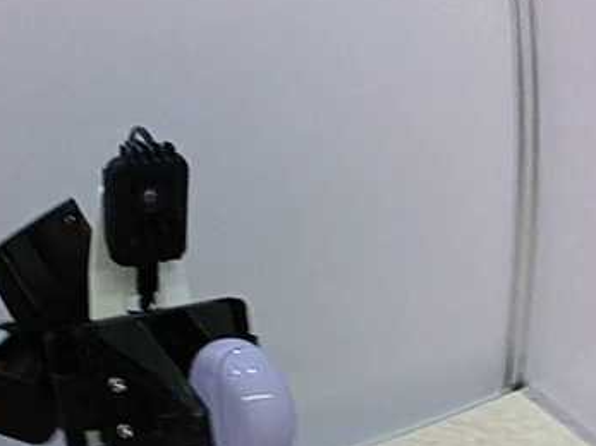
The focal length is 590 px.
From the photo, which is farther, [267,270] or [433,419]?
[433,419]

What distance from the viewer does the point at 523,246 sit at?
86.9cm

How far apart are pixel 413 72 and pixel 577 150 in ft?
0.82

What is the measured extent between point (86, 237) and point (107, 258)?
0.06 meters

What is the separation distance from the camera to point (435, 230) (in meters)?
0.81

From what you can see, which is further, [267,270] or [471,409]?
[471,409]

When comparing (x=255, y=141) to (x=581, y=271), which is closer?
(x=255, y=141)

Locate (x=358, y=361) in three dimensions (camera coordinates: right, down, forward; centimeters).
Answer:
(8.7, 19.5, 81.5)

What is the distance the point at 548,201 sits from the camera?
0.82 meters

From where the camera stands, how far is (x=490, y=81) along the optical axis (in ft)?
2.60

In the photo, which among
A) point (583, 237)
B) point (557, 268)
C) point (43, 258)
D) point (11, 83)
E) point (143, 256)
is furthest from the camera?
point (557, 268)

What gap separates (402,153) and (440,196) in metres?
0.09

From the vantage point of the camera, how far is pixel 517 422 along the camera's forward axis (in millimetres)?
805

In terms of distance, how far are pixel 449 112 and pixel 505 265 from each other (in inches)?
10.54

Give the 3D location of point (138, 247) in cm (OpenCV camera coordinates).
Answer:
(-7.1, 1.1, 25.4)

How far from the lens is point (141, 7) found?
0.60 m

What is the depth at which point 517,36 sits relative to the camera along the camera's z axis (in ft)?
2.58

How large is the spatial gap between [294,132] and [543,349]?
529 millimetres

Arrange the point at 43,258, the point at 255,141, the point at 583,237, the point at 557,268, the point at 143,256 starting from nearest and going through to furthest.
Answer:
the point at 143,256 < the point at 43,258 < the point at 255,141 < the point at 583,237 < the point at 557,268

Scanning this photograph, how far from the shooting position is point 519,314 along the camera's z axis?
2.957ft

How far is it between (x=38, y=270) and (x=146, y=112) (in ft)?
1.17

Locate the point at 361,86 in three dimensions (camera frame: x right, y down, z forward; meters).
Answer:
(0.080, -0.171, 0.720)

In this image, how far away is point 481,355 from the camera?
0.91 metres
